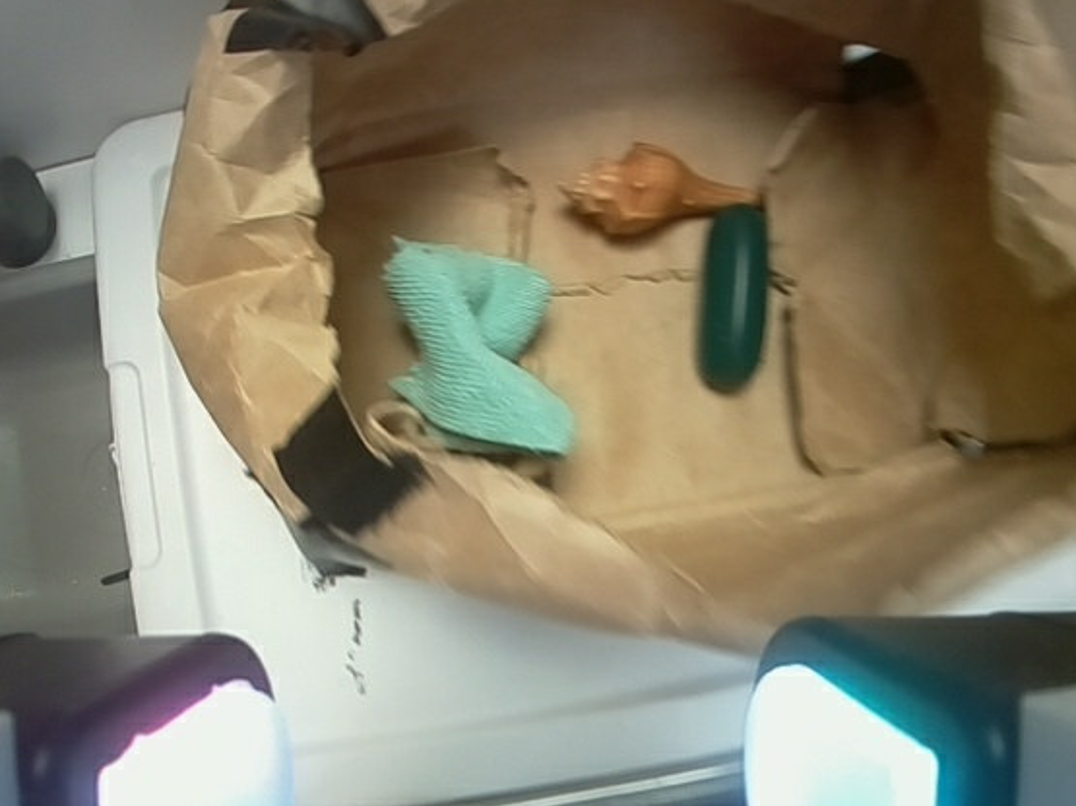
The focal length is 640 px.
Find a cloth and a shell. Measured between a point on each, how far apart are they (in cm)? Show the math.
Cloth: at (468, 351), depth ≈ 20.1 cm
Shell: at (642, 190), depth ≈ 23.3 cm
Gap in the image plane ≈ 9.0 cm
Depth gap = 23.3 - 20.1 = 3.2 cm
Total distance = sqrt(gap in the image plane^2 + depth gap^2) = sqrt(9.0^2 + 3.2^2) = 9.6 cm
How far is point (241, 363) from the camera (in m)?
0.141
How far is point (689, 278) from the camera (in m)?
0.256
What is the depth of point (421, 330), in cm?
20.7
